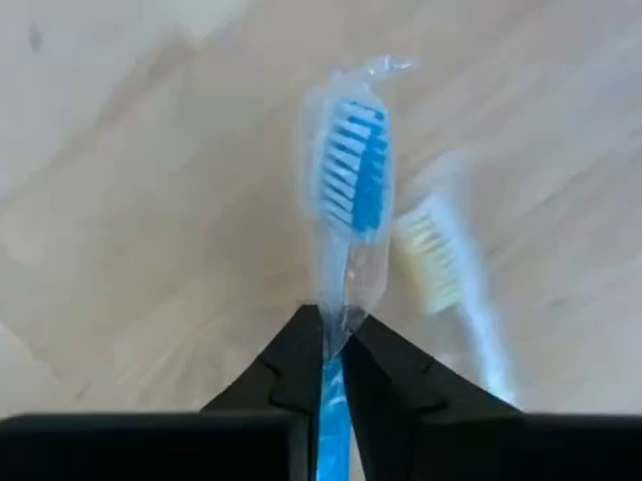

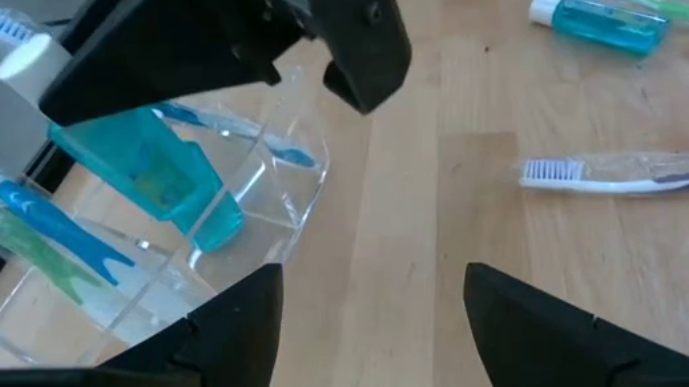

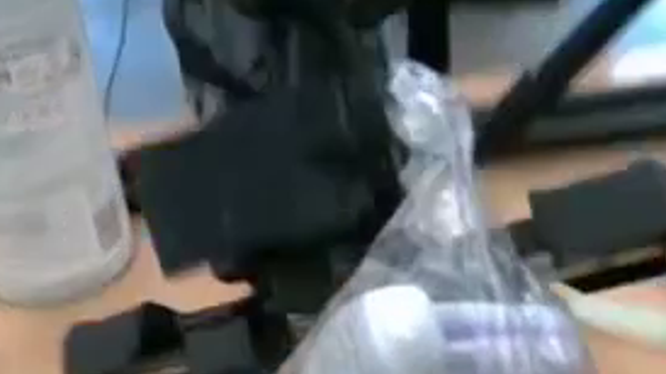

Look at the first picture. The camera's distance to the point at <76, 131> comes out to 112mm.
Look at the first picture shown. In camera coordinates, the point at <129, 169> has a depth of 116mm.
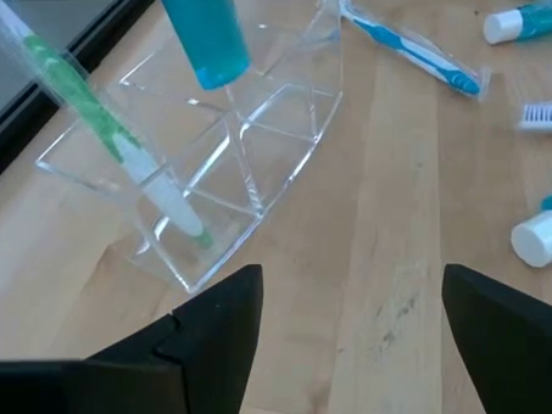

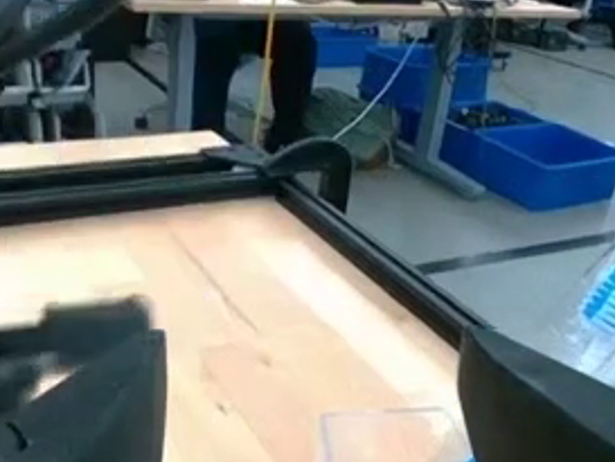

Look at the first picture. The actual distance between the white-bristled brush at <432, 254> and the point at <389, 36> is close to 62mm.
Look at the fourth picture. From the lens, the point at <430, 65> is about 285mm away.
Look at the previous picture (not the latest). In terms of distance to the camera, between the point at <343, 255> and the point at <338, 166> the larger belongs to the point at <338, 166>.
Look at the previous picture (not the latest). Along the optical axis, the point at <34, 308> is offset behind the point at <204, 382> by 155mm.
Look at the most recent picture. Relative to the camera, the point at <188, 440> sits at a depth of 376mm.
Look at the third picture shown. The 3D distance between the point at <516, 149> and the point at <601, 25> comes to 100mm.
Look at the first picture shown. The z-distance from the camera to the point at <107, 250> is 121mm.
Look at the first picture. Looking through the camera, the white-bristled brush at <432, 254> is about 131mm away.
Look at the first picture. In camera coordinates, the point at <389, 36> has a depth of 116mm.
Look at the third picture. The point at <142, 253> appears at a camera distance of 536mm.
